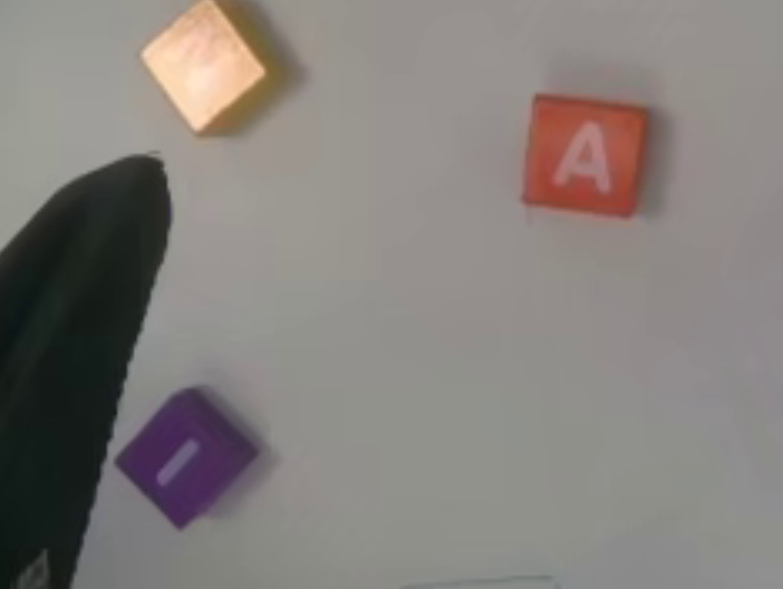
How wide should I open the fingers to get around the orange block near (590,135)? My estimate is 3 cm.
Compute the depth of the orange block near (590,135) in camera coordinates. Roughly 29 cm from the viewpoint.
